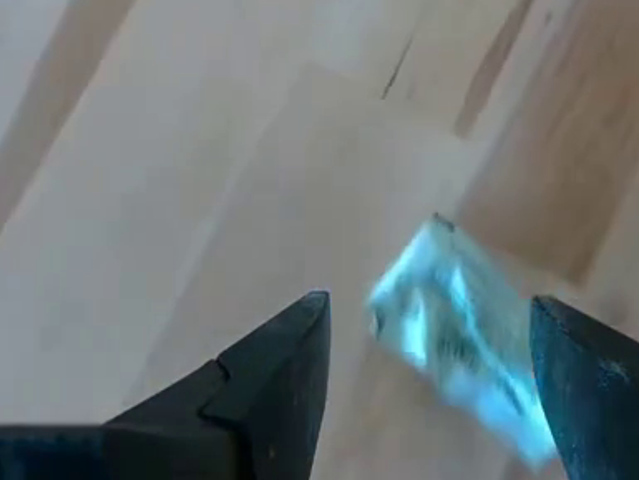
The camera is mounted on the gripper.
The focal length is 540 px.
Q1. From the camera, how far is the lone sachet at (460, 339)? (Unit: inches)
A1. approx. 5 inches

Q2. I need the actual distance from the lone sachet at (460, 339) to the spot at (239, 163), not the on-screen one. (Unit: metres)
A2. approx. 0.07 metres

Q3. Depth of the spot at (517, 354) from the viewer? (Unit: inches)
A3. approx. 5 inches

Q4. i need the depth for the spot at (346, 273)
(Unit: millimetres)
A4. approx. 134 millimetres

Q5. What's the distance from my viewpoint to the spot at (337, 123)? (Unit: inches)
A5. approx. 5 inches

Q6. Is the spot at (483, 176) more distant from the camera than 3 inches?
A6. yes

